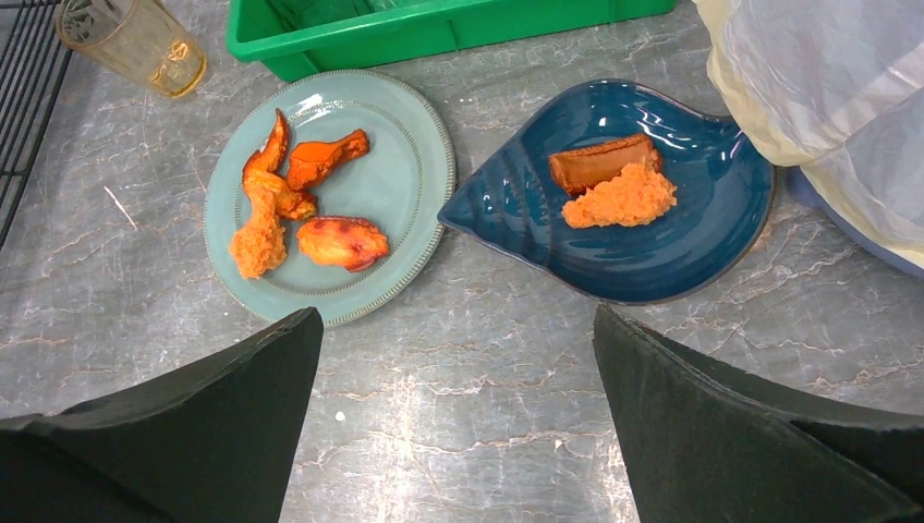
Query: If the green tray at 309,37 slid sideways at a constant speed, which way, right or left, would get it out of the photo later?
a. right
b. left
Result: a
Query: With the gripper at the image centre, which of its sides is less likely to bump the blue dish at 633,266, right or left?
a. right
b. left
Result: b
